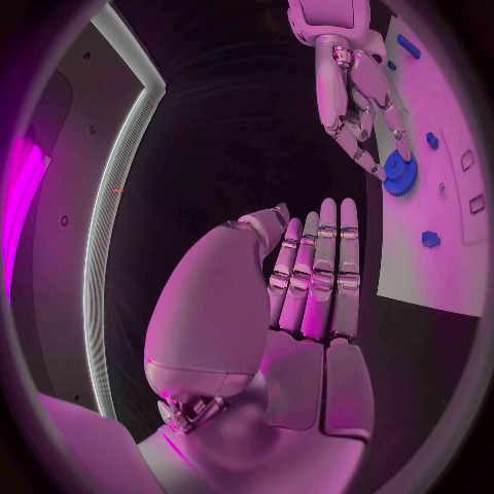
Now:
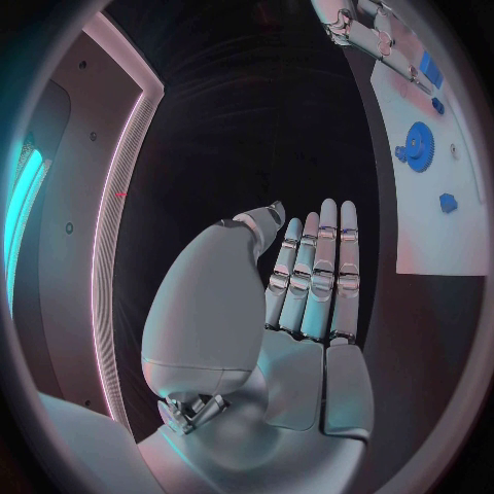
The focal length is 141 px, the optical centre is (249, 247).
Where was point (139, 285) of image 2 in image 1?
[132, 283]
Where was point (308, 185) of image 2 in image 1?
[301, 196]
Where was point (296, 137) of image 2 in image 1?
[293, 148]
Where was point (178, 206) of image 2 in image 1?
[174, 207]
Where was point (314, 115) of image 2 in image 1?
[311, 127]
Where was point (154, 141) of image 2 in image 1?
[153, 139]
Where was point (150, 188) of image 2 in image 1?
[147, 187]
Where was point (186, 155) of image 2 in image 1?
[184, 157]
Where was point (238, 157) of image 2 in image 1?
[234, 164]
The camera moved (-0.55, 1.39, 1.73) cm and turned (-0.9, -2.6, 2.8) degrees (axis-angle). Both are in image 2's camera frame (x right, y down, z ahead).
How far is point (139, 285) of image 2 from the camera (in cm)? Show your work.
Same point in image 1: (132, 283)
Lens distortion: too large to triangulate
Depth ~ 83.9 cm
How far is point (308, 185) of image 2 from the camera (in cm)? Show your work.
Same point in image 1: (301, 196)
Lens distortion: too large to triangulate
Depth ~ 60.1 cm
